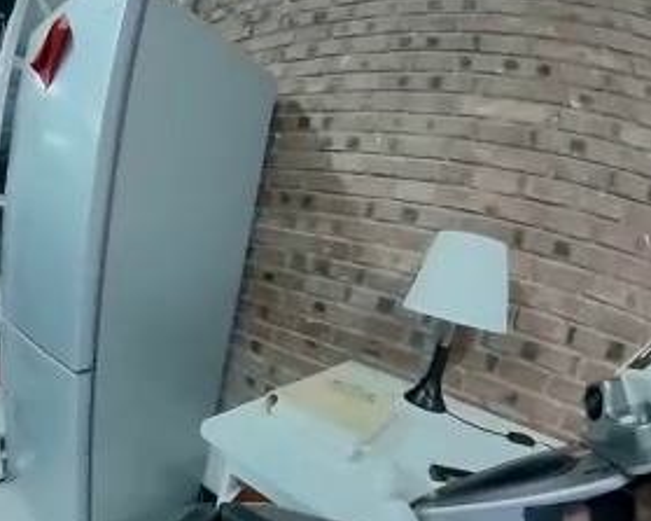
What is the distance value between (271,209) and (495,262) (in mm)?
660

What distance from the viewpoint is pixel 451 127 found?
0.927m

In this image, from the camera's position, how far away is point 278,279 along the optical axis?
1.092m

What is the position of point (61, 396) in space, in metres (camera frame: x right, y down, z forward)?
(-0.571, 0.287, 0.585)

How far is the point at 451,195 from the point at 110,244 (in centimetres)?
79.7

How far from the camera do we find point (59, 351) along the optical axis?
589 millimetres

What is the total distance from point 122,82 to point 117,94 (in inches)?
1.08

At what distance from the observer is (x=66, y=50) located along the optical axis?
0.619 meters

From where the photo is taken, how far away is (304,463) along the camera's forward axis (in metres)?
0.414

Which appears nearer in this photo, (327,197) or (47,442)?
(47,442)

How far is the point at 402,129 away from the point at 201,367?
2.863 feet

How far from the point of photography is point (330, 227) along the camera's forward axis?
1.040 m

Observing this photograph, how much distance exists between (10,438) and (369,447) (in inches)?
44.75

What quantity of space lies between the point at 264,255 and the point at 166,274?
39.2cm

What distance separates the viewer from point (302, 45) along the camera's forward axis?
111.2 centimetres

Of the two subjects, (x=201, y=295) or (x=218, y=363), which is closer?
(x=201, y=295)

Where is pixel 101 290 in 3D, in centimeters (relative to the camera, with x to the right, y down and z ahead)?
(-44.1, 4.7, 60.6)

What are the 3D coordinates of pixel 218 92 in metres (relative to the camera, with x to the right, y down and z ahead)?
(-0.239, -0.423, 0.829)

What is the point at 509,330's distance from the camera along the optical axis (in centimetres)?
84.0

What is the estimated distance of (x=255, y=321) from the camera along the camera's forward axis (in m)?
1.113

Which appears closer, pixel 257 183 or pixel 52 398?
pixel 52 398
